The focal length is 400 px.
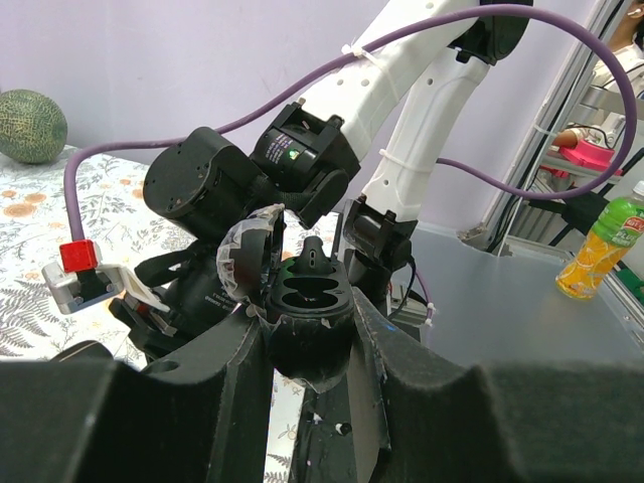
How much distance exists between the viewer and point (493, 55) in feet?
1.29

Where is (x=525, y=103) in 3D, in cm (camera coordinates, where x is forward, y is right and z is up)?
(68.1, 36.9, 24.7)

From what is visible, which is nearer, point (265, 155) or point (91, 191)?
point (265, 155)

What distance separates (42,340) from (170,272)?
0.22 meters

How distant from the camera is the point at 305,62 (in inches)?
27.34

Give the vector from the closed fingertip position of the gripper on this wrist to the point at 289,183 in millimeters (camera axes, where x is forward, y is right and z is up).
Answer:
(163, -18, 67)

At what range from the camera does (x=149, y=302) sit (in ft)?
0.92

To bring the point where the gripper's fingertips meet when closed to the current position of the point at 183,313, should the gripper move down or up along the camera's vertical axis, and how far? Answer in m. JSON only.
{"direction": "down", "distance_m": 0.031}

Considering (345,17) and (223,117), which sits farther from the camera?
(223,117)

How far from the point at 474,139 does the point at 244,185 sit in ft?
1.93

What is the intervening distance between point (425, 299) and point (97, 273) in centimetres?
47.8

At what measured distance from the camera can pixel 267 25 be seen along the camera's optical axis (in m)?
0.67

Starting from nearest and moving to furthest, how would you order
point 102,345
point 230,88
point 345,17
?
point 102,345
point 345,17
point 230,88

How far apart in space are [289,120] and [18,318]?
14.34 inches

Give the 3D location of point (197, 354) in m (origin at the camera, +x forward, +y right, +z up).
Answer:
(0.081, -0.024, -0.022)

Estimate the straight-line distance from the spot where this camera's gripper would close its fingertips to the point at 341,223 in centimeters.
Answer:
61.6

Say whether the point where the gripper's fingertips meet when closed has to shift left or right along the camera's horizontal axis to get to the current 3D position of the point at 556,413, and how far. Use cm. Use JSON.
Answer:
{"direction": "right", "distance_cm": 2.1}

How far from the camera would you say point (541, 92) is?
669 mm

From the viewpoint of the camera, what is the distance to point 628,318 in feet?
2.24

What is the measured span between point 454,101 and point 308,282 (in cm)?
37.4

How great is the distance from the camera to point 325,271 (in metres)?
0.12

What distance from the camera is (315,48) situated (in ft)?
2.23

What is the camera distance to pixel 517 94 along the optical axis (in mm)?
676

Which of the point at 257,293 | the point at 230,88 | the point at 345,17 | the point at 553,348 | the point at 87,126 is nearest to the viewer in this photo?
the point at 257,293

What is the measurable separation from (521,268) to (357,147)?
0.57 meters

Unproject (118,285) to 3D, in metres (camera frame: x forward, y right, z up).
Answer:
(0.264, -0.132, -0.027)

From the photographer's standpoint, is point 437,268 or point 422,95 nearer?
point 422,95
